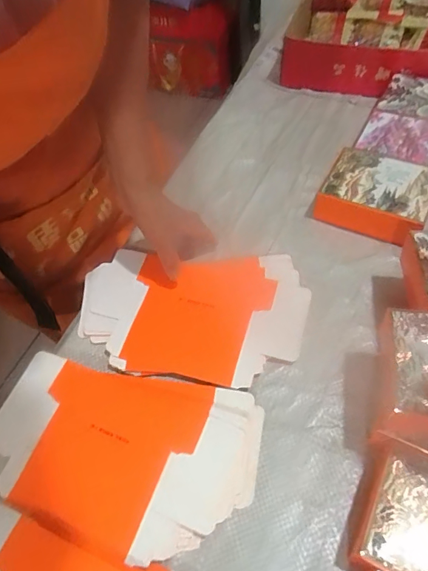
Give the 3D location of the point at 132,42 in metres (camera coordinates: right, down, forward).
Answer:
(-0.074, -0.221, 0.392)

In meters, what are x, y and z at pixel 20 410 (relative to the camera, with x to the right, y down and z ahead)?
(-0.202, 0.131, 0.447)

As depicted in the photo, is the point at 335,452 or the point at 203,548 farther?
the point at 335,452

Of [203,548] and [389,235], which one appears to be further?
[389,235]

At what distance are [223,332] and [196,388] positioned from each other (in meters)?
0.07

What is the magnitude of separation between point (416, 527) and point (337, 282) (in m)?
0.27

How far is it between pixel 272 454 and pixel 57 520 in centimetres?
20.5

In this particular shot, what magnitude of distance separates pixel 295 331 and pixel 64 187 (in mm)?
306

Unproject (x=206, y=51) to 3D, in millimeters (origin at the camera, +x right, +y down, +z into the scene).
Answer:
(-34, -992, 1831)

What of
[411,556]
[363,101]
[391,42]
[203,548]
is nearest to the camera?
[411,556]

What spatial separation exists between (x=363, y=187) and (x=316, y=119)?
0.798 feet

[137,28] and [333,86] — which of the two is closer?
[137,28]

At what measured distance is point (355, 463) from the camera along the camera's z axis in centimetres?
41.2

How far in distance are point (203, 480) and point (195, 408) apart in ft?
0.22

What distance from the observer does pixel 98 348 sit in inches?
19.64

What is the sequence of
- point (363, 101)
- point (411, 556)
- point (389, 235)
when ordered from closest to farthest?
point (411, 556) → point (389, 235) → point (363, 101)

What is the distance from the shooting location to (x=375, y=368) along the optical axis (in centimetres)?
46.1

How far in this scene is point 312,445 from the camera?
427 mm

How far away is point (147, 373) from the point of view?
46.9 cm

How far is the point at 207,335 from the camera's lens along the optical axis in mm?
488

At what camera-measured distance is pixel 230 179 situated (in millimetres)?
664

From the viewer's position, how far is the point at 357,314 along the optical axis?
49.8 centimetres

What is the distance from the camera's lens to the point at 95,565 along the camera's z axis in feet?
1.18
